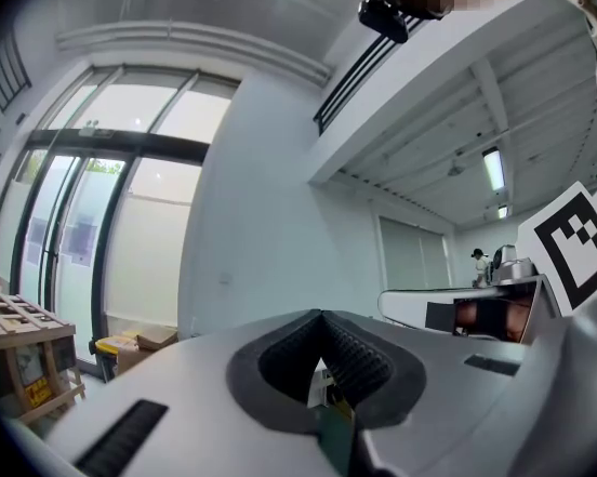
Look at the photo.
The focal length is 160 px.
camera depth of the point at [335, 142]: 55.5 inches.
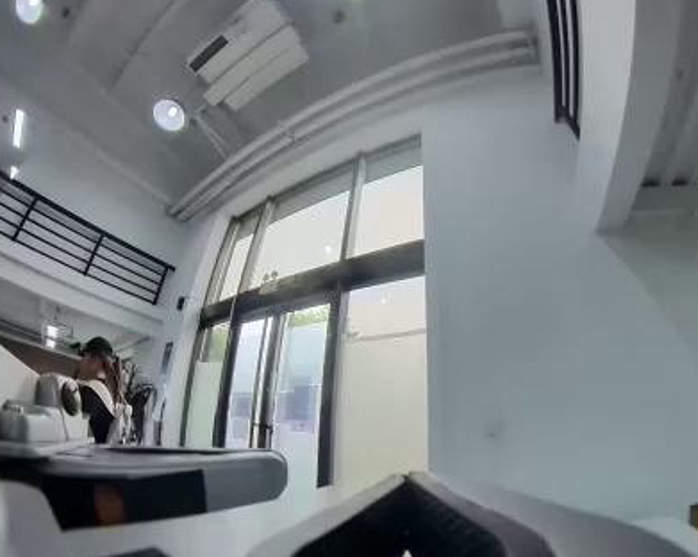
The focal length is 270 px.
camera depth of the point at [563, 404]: 37.6 inches.
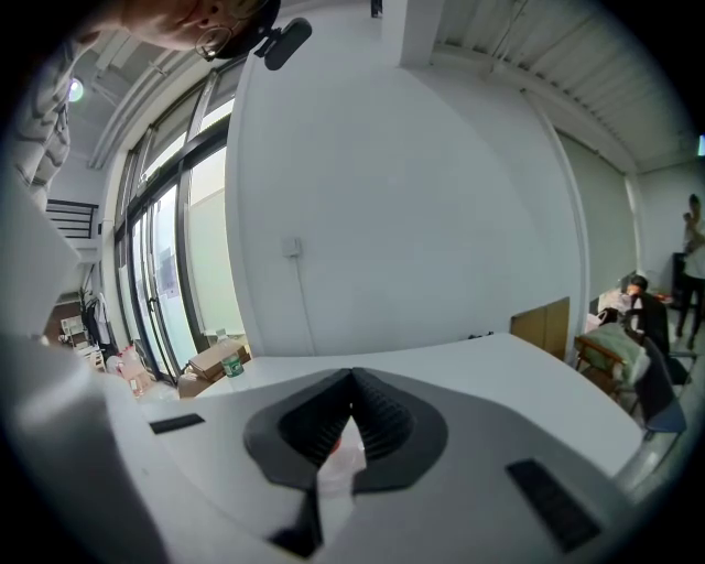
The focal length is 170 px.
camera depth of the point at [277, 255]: 29.2 inches.
